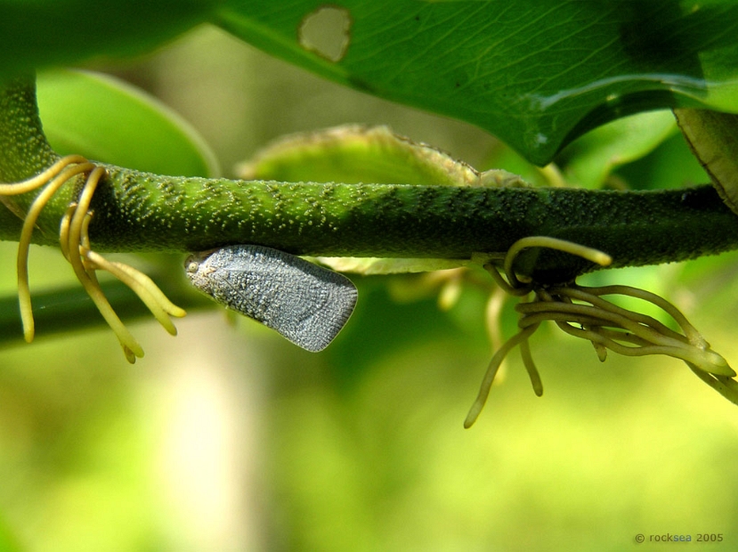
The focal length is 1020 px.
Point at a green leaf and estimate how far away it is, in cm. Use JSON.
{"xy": [119, 125], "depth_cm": 7.0}
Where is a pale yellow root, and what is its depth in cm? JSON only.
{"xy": [28, 239], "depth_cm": 4.3}
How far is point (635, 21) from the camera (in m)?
0.047
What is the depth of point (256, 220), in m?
0.044
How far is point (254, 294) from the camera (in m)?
0.045
